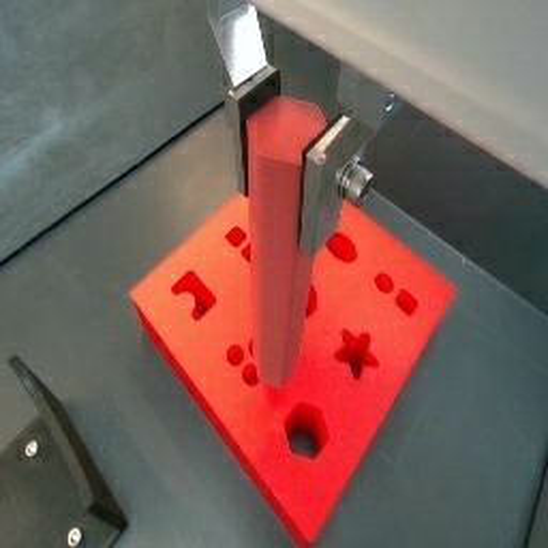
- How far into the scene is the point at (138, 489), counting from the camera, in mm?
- 286mm.
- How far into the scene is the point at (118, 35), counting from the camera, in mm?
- 469mm.
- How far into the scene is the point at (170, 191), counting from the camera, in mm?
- 457mm.
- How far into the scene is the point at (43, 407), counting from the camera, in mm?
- 259mm.
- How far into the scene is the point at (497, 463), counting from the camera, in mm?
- 301mm.
